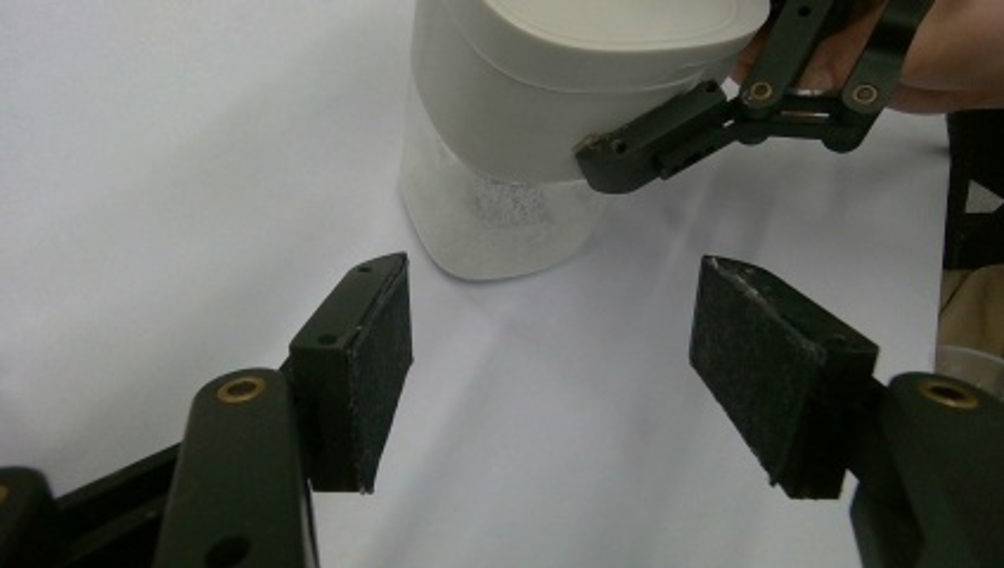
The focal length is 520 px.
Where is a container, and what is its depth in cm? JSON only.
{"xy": [538, 72], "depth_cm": 12.4}
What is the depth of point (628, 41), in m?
0.120
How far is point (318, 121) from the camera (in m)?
0.225
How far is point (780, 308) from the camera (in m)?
0.081
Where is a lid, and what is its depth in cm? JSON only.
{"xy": [600, 46], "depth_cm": 11.8}
